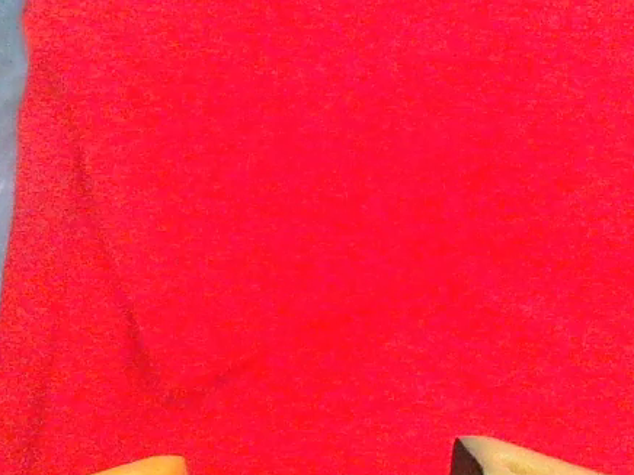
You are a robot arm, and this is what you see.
point 70,47 depth estimate	17.3cm.
depth at point 133,356	16.9cm.
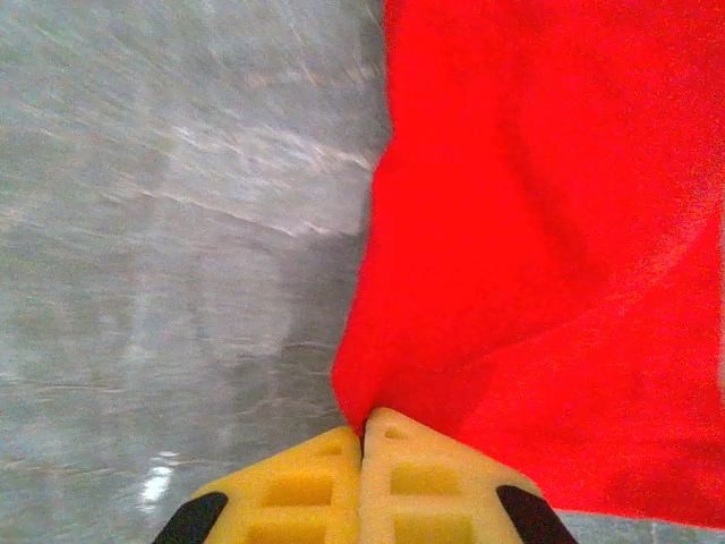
point 85,262 depth estimate	12.1cm.
depth at point 577,485	12.5cm.
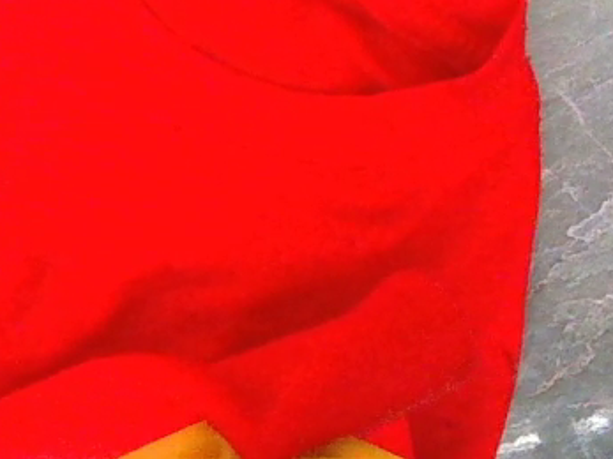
point 456,57 depth estimate	18.2cm.
depth at point 22,127	21.1cm.
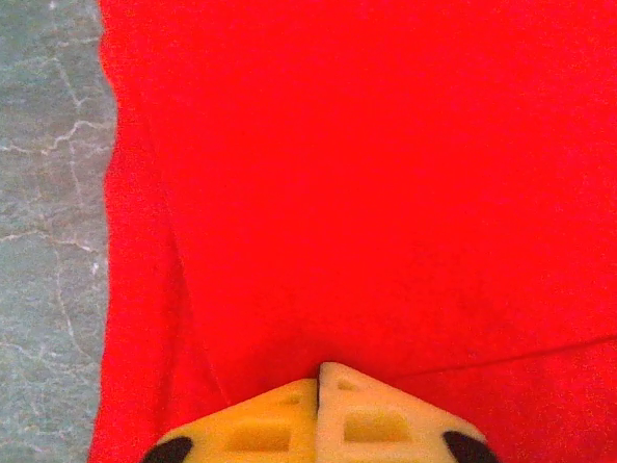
point 173,204 depth estimate	9.6cm.
depth at point 536,378	9.3cm.
